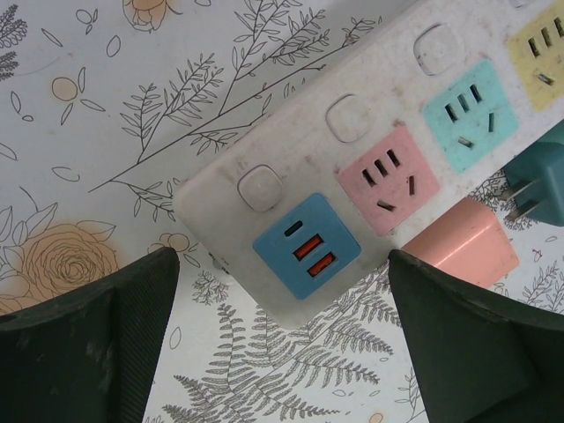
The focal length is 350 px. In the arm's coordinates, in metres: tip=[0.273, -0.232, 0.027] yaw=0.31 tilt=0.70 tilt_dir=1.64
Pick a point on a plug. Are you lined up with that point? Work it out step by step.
Plug: at (535, 172)
Where the gripper would land if it went straight down: (281, 255)
Error right in the image ≈ 0.123 m
Error up in the image ≈ 0.034 m
Image right, in the arm's axes = (cos(yaw), sin(yaw)) = (cos(0.31), sin(0.31)) = (0.952, 0.305)
Image up, in the arm's axes = (-sin(yaw), cos(yaw)) = (-0.305, 0.952)
Move = error right * image right + error up * image up = 0.123 * (0.952, 0.305) + 0.034 * (-0.305, 0.952) = (0.107, 0.070) m
Goal = tip + move = (0.273, -0.232) + (0.107, 0.070) = (0.380, -0.162) m
Length of the move = sqrt(0.107^2 + 0.070^2) = 0.128 m
Lined up (within 0.02 m)? 0.128 >= 0.02, so no
